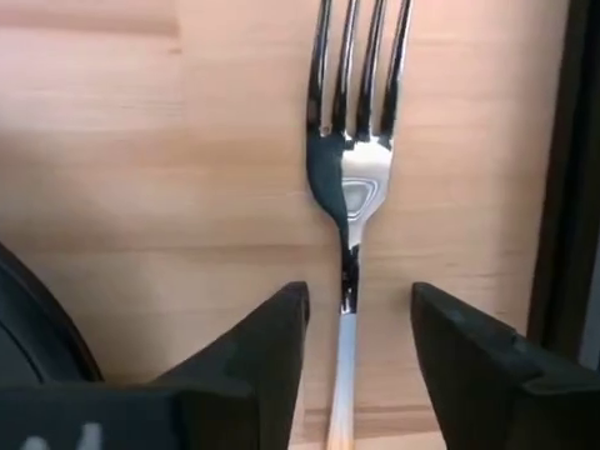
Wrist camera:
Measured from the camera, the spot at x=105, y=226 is 10 cm away.
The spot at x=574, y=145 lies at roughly 9 cm from the camera.
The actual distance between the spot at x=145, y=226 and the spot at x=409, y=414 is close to 9 cm.
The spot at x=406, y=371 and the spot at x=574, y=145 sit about 7 cm from each other.
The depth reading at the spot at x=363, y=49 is 9 cm.
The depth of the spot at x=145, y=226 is 10 cm.
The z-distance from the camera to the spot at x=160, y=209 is 10 cm.
